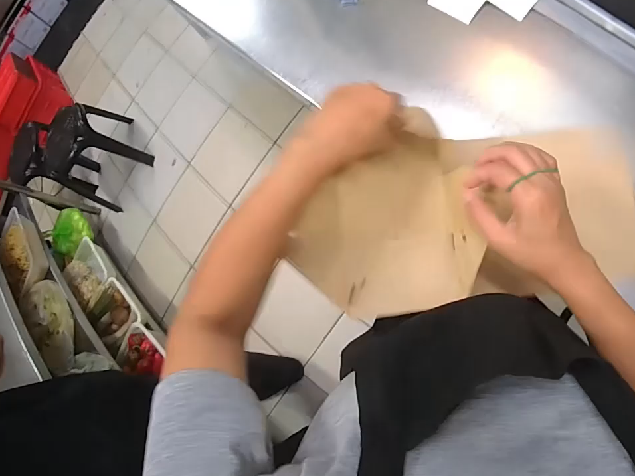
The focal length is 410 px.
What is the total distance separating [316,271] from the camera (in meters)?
0.47

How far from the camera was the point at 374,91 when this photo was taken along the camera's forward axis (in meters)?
0.37

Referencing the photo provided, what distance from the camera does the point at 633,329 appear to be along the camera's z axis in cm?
26.5

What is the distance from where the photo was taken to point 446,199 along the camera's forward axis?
0.40 metres

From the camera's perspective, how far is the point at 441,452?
9.15 inches

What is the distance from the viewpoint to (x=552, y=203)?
284 millimetres

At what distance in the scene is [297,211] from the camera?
0.36 metres

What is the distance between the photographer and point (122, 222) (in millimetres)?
1895

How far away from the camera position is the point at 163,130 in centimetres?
188.3
